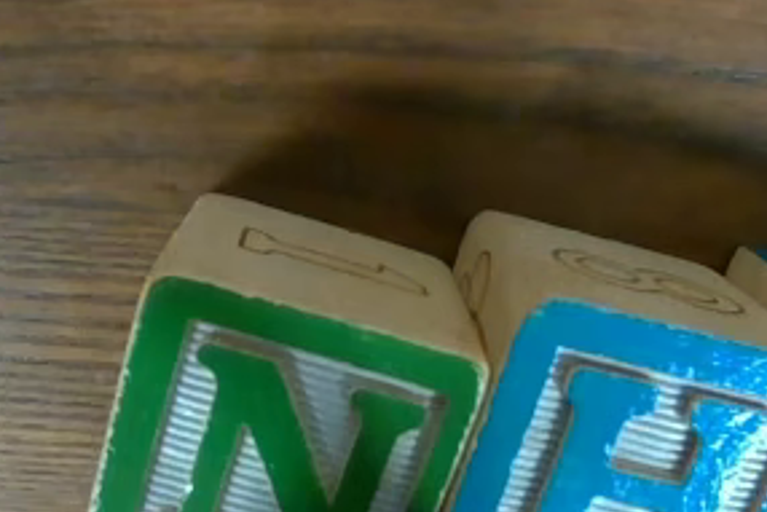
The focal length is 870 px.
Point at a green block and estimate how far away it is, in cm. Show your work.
Location: (290, 419)
Opposite edges: (114, 414), (440, 502)
Apparent size = √((440 − 114)² + (502 − 414)²) = 338 px
True size ≈ 2.8 cm
Distance from the camera = focal length × true size ÷ apparent size = 870 × 2.8 ÷ 338 = 7.2 cm
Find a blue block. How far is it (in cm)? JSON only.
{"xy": [661, 424], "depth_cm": 7.3}
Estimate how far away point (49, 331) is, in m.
0.104
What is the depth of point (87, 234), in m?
0.100
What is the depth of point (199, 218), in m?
0.085
